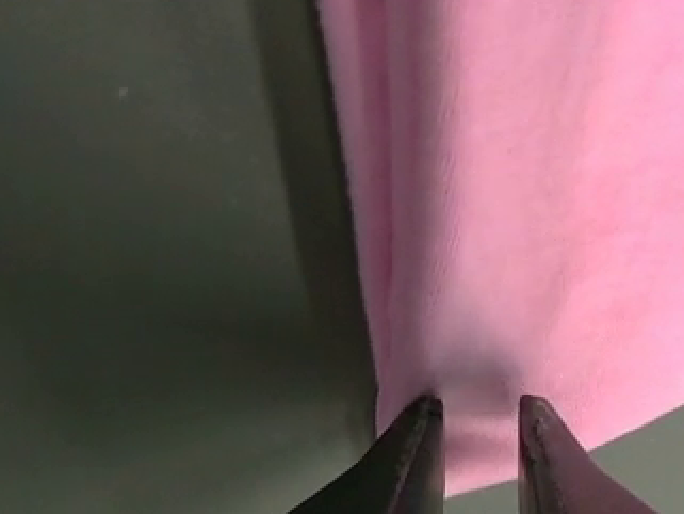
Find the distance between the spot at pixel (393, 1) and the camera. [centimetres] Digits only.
11.4
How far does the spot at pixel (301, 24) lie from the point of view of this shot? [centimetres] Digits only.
11.6
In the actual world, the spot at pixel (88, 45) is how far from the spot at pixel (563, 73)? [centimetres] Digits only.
6.9
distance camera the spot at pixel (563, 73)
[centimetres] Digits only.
12.9
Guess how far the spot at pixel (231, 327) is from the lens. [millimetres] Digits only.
128
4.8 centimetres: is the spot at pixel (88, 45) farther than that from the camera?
yes
